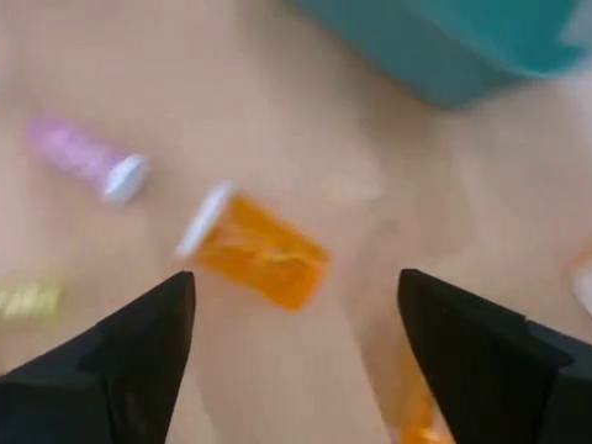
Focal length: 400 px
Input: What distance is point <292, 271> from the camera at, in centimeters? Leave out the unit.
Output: 22
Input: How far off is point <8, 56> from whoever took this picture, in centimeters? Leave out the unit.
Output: 21
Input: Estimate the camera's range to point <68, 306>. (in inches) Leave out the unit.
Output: 8
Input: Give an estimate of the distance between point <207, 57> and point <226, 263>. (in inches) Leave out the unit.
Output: 5
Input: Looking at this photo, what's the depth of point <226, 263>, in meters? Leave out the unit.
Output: 0.21
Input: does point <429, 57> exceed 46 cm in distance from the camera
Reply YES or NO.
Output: NO.
